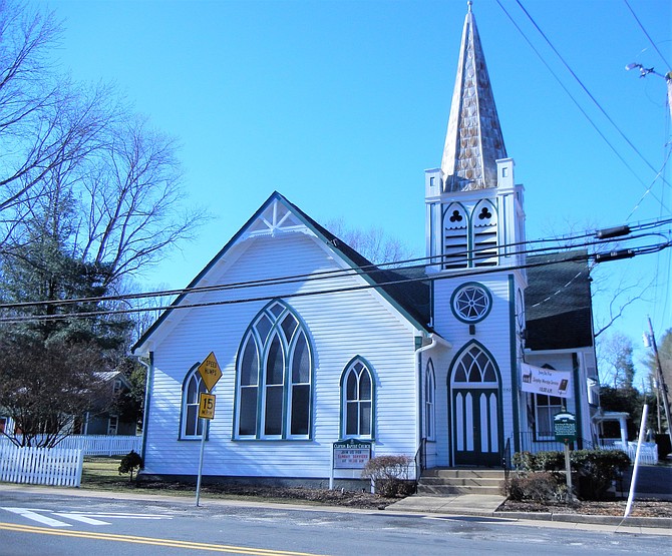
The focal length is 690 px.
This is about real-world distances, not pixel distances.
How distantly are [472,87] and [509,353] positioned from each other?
31.3 feet

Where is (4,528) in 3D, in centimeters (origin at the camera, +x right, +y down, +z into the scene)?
(-487, 368, 1005)

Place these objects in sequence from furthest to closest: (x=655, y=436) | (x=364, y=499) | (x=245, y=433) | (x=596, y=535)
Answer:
1. (x=655, y=436)
2. (x=245, y=433)
3. (x=364, y=499)
4. (x=596, y=535)

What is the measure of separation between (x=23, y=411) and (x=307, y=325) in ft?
30.3

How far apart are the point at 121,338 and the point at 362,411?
19214 mm

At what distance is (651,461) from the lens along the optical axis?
127ft

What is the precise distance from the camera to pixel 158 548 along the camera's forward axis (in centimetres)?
852

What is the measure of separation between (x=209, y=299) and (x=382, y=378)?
20.8 feet

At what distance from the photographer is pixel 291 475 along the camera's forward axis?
18766 millimetres

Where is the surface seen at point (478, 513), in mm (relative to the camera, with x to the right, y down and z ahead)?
(2864, 4723, 13727)

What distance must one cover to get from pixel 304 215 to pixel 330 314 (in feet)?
9.64

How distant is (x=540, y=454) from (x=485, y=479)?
5.50ft

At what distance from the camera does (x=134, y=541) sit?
9.03m

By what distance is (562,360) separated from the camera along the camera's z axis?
69.1 ft

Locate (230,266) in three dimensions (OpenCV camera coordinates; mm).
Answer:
(-3268, -341, 21156)

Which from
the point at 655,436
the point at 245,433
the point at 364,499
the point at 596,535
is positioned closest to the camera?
the point at 596,535

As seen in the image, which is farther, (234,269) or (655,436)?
(655,436)

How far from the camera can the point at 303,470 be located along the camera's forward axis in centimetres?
1870

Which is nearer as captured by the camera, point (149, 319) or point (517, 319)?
point (517, 319)

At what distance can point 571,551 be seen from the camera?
9.16 meters

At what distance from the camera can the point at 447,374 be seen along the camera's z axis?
20078 millimetres

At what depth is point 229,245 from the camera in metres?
20.6

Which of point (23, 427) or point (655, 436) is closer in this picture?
point (23, 427)
